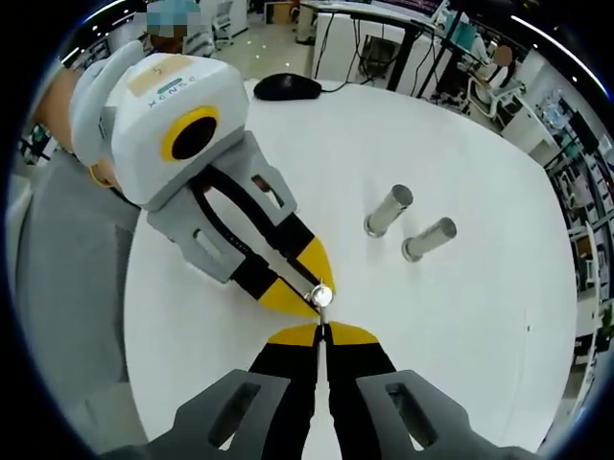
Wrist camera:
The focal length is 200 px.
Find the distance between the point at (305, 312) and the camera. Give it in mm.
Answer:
130 millimetres
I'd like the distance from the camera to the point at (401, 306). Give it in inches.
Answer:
7.1 inches
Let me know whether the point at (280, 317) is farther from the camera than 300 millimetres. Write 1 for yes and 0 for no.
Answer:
0
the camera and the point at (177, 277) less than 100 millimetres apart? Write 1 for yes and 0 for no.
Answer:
0
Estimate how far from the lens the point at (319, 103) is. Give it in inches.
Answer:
11.0 inches
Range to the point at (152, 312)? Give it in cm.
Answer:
14.9 centimetres
